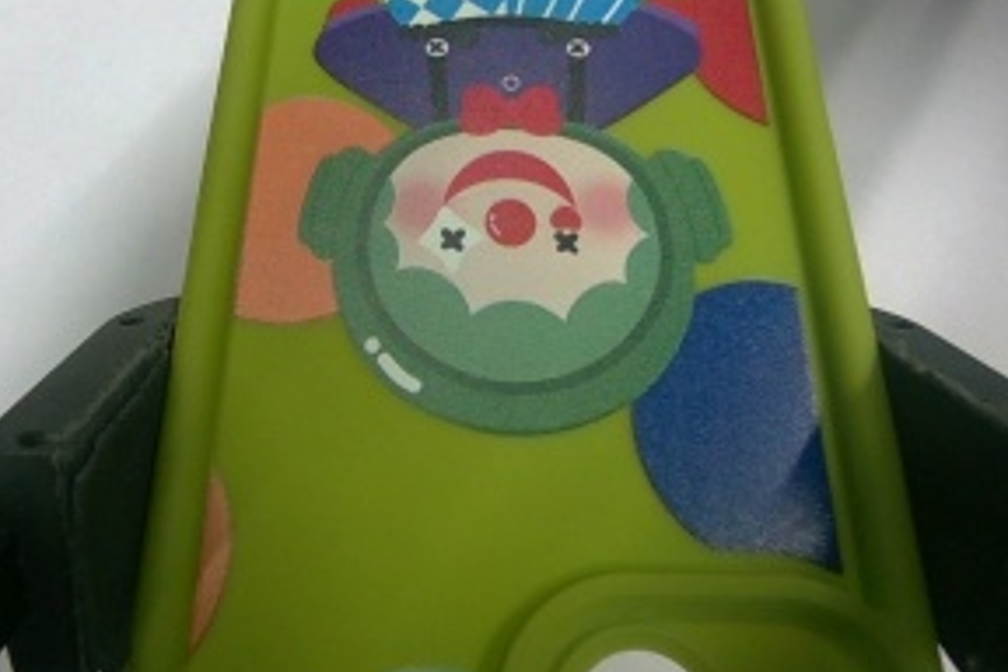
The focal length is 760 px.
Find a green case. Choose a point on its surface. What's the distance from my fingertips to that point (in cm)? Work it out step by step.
Where the fingertips would meet: at (498, 340), depth: about 11.4 cm
Green case: at (530, 474), depth: about 7.1 cm
Ahead = object depth - fingertip depth = 7.1 - 11.4 = -4.3 cm
Right of the fingertips: about -0.1 cm
Down from the fingertips: about 1.0 cm
Distance = sqrt(ahead^2 + right^2 + down^2) = sqrt((-4.3)^2 + (-0.1)^2 + 1.0^2) = 4.4 cm
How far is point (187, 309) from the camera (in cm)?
7.7
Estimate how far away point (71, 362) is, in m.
0.074
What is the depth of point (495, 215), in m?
0.081
